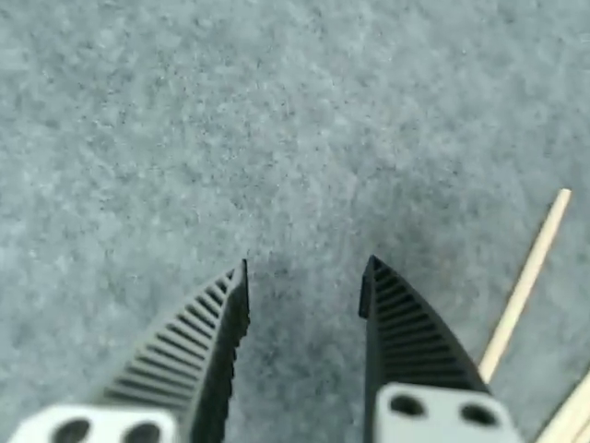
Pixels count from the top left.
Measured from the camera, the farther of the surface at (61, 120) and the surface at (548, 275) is the surface at (548, 275).
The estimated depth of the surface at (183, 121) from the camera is 15.1 centimeters.
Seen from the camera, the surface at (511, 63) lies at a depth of 17.3 centimeters.
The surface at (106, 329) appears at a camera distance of 14.4 centimeters.
